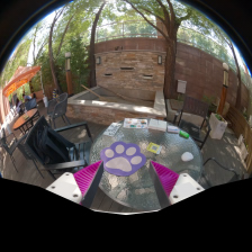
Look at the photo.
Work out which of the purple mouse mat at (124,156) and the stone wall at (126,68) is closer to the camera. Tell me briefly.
Should be the purple mouse mat.
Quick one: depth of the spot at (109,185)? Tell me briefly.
The spot at (109,185) sits about 0.41 m away.
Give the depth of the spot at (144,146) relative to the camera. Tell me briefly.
About 0.64 m.
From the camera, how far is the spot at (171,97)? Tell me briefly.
It's roughly 3.06 m from the lens.
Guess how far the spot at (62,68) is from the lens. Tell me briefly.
Depth: 2.79 m.
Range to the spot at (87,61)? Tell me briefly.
2.78 m.
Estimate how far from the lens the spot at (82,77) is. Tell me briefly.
It's about 3.05 m away.
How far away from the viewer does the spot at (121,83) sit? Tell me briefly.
Roughly 3.39 m from the viewpoint.
